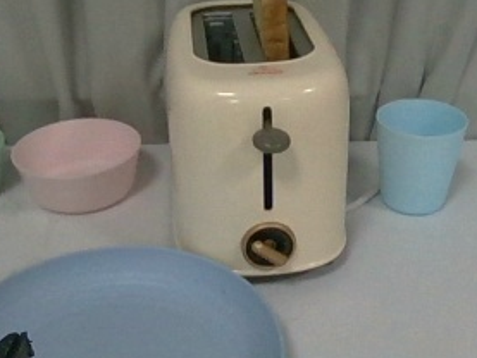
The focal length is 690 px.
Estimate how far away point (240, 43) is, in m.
0.53
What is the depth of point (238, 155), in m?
0.46
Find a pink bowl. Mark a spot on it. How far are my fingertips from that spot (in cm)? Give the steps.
Where the fingertips would meet: pixel (280, 338), depth ~ 10.0 cm
Pink bowl: pixel (90, 183), depth ~ 59.8 cm
Ahead = object depth - fingertip depth = 59.8 - 10.0 = 49.8 cm
Right of the fingertips ~ -12.6 cm
Down from the fingertips ~ -2.3 cm
Distance = sqrt(ahead**2 + right**2 + down**2) = sqrt(49.8**2 + (-12.6)**2 + (-2.3)**2) = 51.4 cm
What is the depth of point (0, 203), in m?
0.63
